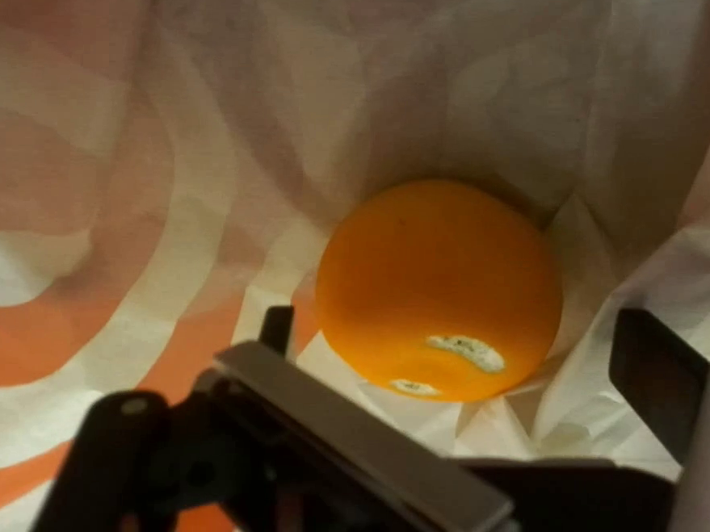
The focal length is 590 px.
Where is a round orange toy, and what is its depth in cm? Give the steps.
Position in the image: (436, 276)
Opposite edges: (323, 254), (556, 327)
Apparent size = sqrt((556 - 323)^2 + (327 - 254)^2) = 244 px
Physical size: about 6.2 cm
Distance from the camera = focal length * physical size / apparent size = 590 * 6.2 / 244 = 15.0 cm
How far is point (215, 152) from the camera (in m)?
0.16
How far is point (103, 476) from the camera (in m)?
0.09
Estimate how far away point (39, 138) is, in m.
0.16
